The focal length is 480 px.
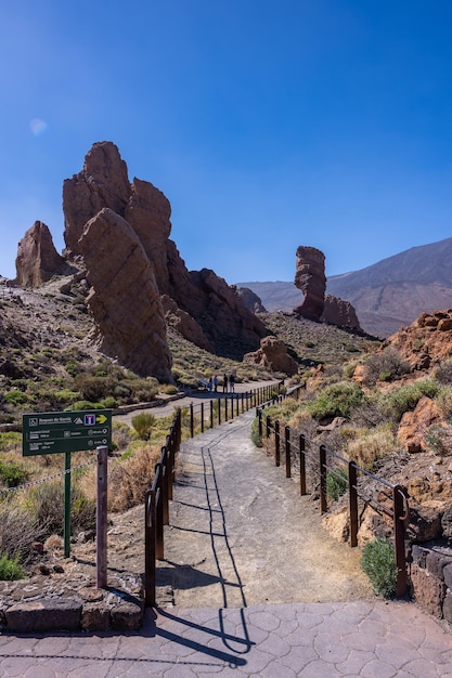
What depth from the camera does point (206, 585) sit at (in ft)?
16.3

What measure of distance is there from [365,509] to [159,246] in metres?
67.5

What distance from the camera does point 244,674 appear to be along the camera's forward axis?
334 centimetres

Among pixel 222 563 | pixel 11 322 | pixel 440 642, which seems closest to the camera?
pixel 440 642

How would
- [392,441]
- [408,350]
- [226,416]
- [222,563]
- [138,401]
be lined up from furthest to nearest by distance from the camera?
[138,401]
[226,416]
[408,350]
[392,441]
[222,563]

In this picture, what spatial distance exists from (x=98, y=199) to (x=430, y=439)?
230 ft

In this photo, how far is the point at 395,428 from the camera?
8586 millimetres

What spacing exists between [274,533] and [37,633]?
3435mm

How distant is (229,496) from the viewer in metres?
8.40

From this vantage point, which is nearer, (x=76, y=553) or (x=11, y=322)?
(x=76, y=553)

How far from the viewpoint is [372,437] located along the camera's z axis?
757cm

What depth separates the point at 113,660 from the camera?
3.52m

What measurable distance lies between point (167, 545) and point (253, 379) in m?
43.9

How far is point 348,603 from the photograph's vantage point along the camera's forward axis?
172 inches

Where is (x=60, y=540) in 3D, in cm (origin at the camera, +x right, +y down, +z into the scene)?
(-206, 251, 590)

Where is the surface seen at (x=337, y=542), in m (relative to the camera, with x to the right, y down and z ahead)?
(1.40, 2.55, 5.97)

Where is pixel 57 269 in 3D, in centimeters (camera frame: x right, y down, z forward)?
(-2431, -1012, 6881)

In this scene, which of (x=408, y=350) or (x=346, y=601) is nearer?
(x=346, y=601)

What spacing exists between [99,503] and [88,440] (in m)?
0.74

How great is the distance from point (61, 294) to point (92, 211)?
16.0 metres

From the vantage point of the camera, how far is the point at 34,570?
5086mm

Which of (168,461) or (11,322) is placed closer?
(168,461)

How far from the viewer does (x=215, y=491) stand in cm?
879
